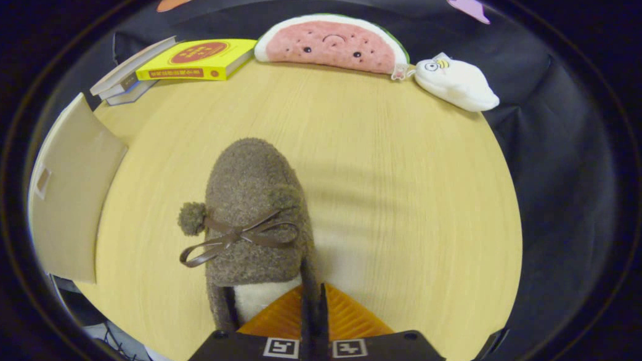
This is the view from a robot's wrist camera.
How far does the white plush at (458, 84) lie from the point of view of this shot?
27.7 cm
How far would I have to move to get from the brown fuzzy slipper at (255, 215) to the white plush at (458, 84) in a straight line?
43.3 cm
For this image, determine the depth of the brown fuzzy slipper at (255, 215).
11.9 cm
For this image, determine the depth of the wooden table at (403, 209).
21.0 cm
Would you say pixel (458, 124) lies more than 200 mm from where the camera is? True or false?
true
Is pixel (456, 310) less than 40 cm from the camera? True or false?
true
